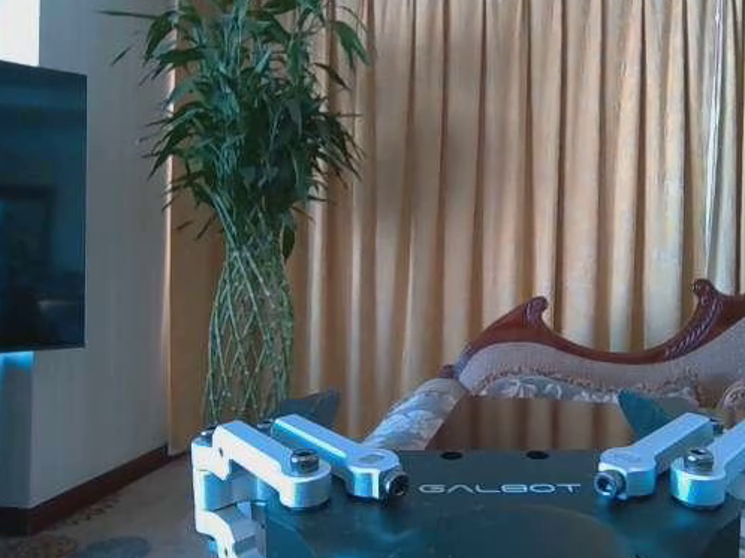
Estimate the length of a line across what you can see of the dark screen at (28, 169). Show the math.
Actual size ≈ 92.3 cm
Edges: (28, 66), (28, 350)
Size in the image = 350 − 66 = 284 px
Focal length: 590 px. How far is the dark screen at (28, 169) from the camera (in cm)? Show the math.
Depth = focal length × actual size / size in the image = 590 × 92.3 / 284 = 191.8 cm
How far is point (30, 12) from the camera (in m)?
2.120
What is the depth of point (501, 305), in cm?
262.1
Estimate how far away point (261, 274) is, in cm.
207.4
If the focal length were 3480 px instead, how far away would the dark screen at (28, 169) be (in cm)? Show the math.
Depth = focal length × actual size / size in the image = 3480 × 92.3 / 284 = 1131.0 cm
